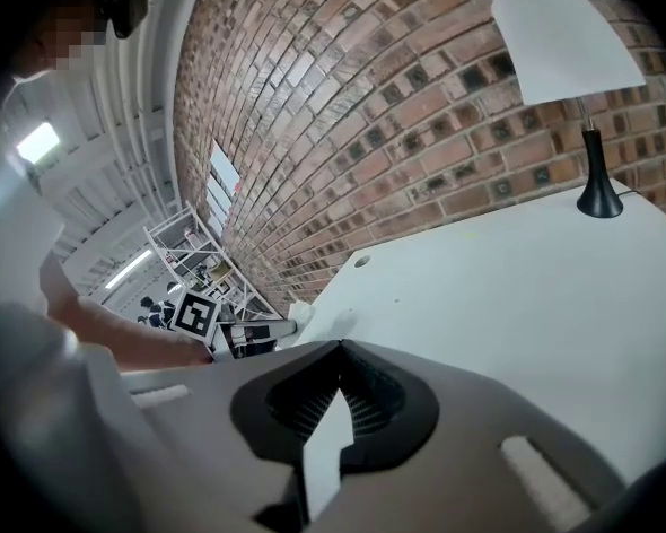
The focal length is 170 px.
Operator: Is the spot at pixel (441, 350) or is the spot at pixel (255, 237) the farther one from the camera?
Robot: the spot at pixel (255, 237)
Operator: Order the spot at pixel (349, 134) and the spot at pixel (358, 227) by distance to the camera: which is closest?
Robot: It's the spot at pixel (349, 134).
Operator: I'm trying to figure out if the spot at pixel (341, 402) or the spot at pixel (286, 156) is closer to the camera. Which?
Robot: The spot at pixel (341, 402), by the look of it.
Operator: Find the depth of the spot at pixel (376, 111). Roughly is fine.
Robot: 31 cm.
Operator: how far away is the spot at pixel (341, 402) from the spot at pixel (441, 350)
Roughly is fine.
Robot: Approximately 15 cm.
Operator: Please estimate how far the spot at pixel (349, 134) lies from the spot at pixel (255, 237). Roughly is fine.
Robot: Close to 96 cm.
